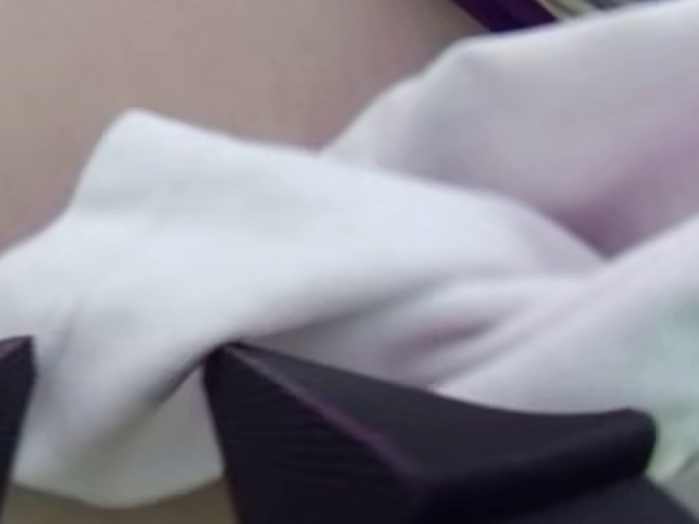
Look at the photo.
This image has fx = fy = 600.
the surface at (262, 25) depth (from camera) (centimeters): 23
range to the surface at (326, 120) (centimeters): 24
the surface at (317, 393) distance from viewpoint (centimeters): 7
